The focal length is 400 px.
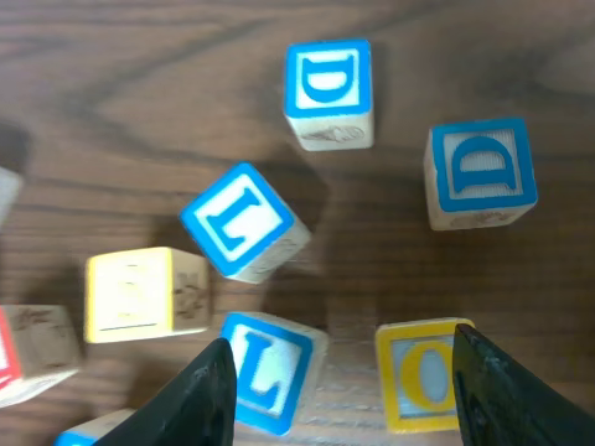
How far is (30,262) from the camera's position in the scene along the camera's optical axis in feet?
0.62

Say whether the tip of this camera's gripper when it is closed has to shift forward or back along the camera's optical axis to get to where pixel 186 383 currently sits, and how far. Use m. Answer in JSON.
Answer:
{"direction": "back", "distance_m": 0.020}

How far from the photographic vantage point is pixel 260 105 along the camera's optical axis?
0.18m

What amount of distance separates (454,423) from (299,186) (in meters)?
0.10

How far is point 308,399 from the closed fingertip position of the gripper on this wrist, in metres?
0.05

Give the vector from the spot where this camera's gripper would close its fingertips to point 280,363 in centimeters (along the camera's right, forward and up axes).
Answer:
(-1.3, 3.0, -0.9)

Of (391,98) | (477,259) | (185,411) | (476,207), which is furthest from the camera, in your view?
(391,98)

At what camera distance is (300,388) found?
12.2 cm

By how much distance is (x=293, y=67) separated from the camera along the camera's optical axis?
14.7cm

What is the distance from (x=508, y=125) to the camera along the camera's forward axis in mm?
124

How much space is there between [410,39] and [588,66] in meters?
0.07

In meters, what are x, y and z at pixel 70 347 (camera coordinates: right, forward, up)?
(-0.092, 0.171, -0.050)

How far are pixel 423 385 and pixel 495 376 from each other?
0.166 ft

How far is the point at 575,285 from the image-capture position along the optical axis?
13.7 cm

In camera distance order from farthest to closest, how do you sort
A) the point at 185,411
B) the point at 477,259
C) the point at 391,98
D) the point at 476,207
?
1. the point at 391,98
2. the point at 477,259
3. the point at 476,207
4. the point at 185,411

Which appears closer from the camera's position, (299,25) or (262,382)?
(262,382)

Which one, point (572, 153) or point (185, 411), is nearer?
point (185, 411)

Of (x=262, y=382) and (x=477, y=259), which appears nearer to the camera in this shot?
(x=262, y=382)

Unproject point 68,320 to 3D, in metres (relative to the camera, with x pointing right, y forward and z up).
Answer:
(-0.096, 0.178, -0.041)

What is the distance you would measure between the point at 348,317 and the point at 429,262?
3.7 centimetres

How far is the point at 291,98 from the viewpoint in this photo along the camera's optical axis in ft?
0.48

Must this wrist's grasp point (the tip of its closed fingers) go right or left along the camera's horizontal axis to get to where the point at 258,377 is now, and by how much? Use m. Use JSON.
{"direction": "left", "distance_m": 0.020}

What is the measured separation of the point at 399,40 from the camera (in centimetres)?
17.3

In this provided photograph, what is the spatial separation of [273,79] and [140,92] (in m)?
0.07

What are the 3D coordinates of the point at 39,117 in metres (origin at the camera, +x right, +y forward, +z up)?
(-0.126, 0.206, 0.052)

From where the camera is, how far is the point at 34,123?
0.677ft

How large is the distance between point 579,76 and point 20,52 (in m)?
0.27
